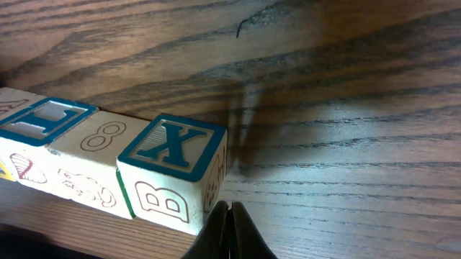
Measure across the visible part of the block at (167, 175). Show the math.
Physical span ~ 4.3 cm
Edge pixels: (152, 221), (187, 118)
Span in the image = sqrt((187 - 152)**2 + (221 - 118)**2) = 109 px
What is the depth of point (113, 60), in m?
0.090
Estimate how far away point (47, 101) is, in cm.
10.9
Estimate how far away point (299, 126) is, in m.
0.082
